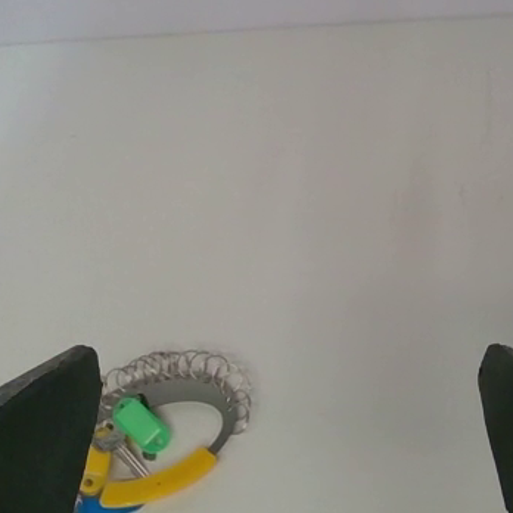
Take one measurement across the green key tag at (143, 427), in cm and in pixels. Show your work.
Actual size: about 4.9 cm
Edge pixels: (117, 402), (164, 447)
Size in pixels = sqrt((164 - 117)^2 + (447 - 402)^2) = 65 px
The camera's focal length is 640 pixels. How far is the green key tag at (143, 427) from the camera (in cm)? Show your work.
Distance = focal length * actual size / size in pixels = 640 * 4.9 / 65 = 48.2 cm
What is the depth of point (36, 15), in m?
0.781
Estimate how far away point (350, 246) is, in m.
0.529
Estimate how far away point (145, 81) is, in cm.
70.5
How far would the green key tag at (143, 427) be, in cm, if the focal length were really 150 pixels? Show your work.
Distance = focal length * actual size / size in pixels = 150 * 4.9 / 65 = 11.3 cm
